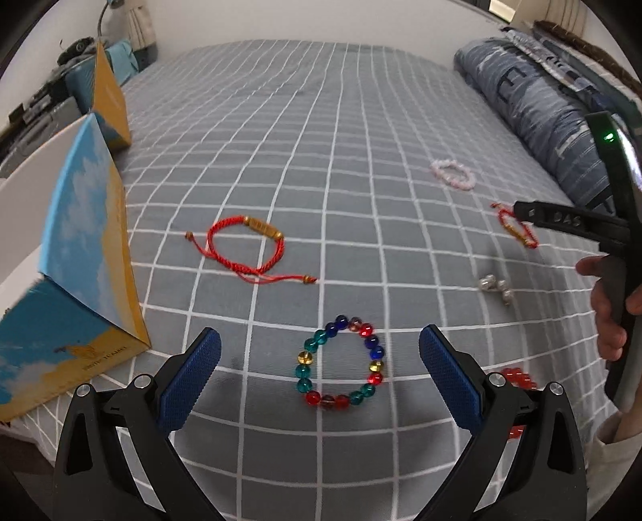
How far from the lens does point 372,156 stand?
0.301 meters

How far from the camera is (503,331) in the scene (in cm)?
17.2

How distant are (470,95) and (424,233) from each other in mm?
816

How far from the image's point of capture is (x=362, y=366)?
154mm

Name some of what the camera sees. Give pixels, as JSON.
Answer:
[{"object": "multicolored bead bracelet", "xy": [340, 362]}]

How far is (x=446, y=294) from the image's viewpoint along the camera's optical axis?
0.188 meters

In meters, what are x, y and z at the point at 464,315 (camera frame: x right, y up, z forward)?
(0.122, -0.044, 0.179)

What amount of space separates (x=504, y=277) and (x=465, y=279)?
0.058 m

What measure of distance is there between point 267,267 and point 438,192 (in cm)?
21.9

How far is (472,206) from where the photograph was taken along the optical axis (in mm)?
258

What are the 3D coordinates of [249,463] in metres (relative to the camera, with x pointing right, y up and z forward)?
(-0.043, -0.124, 0.110)

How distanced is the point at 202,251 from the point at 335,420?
164 mm

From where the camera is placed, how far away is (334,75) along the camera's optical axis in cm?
55.5

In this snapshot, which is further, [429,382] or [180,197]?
[180,197]

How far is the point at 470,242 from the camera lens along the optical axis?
0.224 metres

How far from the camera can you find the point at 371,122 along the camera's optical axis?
0.380m

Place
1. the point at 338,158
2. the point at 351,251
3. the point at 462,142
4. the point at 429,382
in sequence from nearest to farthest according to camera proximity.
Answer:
the point at 429,382 → the point at 351,251 → the point at 338,158 → the point at 462,142

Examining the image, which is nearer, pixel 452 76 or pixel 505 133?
pixel 505 133
